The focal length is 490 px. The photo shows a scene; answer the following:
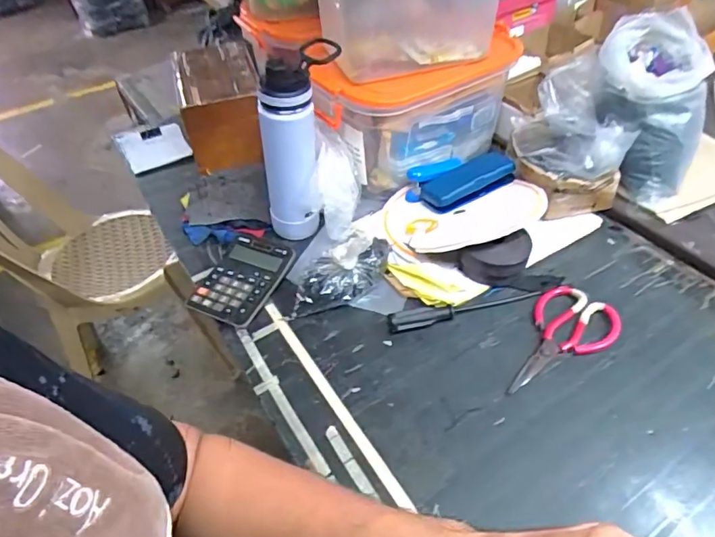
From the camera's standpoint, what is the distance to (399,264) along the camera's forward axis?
2.347 feet

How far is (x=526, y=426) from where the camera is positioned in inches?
21.70

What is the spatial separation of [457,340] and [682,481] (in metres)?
0.271

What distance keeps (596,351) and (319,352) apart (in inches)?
13.64

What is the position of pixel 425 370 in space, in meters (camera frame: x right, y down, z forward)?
(0.083, 0.124, 0.602)

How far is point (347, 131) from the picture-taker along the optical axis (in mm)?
773

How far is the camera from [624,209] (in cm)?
77.9

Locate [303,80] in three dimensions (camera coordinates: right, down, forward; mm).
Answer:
(-70, -241, 634)

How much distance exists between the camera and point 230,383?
149.9cm

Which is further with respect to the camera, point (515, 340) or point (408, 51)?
point (408, 51)

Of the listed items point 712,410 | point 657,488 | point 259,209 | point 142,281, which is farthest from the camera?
point 142,281

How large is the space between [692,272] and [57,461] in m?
0.784

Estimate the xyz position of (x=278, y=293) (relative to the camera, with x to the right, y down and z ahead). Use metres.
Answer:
(-0.113, 0.036, 0.701)

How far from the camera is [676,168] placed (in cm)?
74.3

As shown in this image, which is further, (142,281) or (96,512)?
(142,281)

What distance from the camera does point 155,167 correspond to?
3.059 feet

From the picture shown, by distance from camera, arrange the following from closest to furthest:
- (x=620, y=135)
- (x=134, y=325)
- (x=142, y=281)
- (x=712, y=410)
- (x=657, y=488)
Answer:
(x=657, y=488), (x=712, y=410), (x=620, y=135), (x=142, y=281), (x=134, y=325)

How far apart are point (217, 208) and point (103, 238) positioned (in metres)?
0.714

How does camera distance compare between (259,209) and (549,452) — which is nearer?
(549,452)

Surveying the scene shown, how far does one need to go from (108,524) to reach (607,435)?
1.647 feet

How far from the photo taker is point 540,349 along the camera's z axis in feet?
2.011

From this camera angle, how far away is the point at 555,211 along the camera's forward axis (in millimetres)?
762

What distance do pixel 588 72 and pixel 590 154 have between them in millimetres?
146
